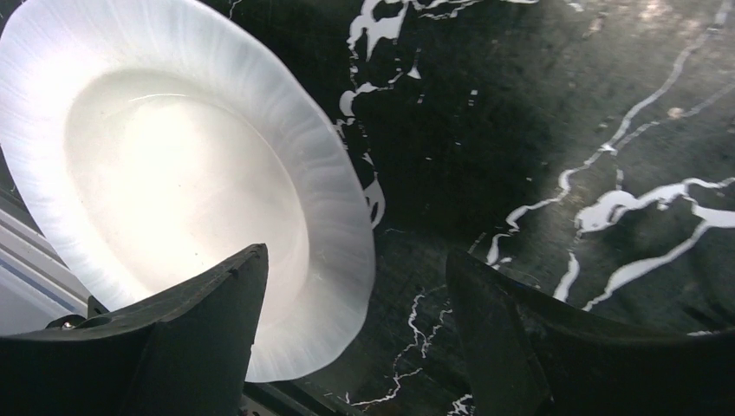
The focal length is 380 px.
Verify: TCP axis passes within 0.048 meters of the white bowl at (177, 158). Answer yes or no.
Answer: no
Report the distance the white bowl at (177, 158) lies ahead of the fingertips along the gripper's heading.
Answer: 5.2 centimeters
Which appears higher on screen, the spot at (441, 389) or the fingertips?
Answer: the fingertips
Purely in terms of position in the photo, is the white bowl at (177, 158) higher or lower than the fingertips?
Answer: higher
